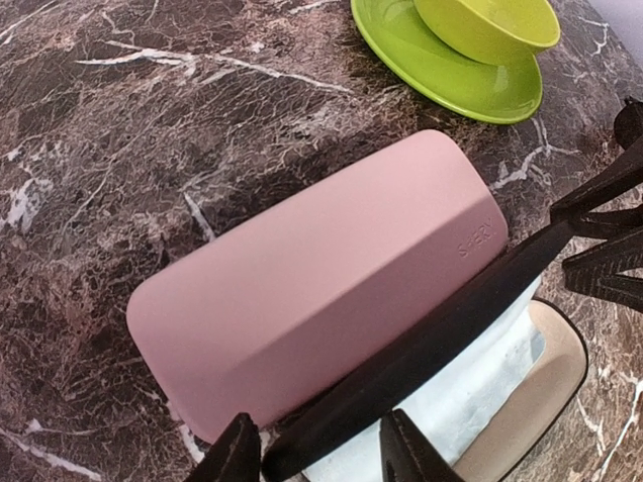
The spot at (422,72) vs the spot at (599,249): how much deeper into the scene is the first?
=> 8.9 cm farther.
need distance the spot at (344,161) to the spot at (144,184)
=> Close to 10.0 cm.
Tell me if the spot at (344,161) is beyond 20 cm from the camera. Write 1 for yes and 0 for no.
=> 0
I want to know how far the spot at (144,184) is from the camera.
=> Around 15.0 cm.
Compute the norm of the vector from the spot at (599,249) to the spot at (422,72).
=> Somewhere around 14.7 cm.
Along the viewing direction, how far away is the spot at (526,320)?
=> About 16.0 cm from the camera.
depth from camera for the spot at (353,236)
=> The camera is 13.1 cm from the spot at (353,236).
